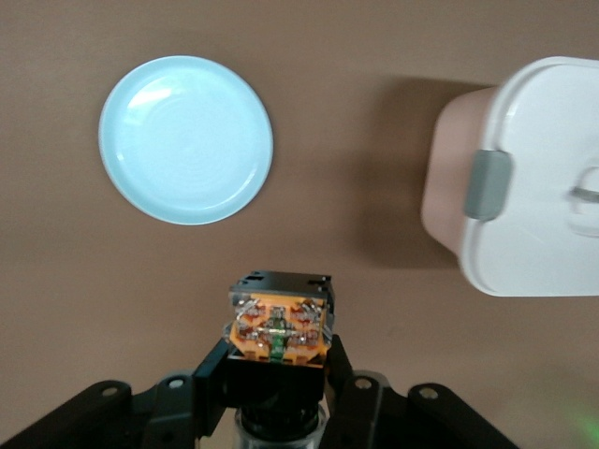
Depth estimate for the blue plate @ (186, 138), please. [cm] Approximately 41.7 centimeters.
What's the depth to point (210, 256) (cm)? Somewhere near 46.9 centimeters.
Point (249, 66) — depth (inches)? About 16.3 inches.
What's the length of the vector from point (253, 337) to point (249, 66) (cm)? About 36.6 centimeters apart.
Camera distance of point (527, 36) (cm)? Its depth is about 46.5 centimeters.
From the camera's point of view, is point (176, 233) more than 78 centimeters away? No.
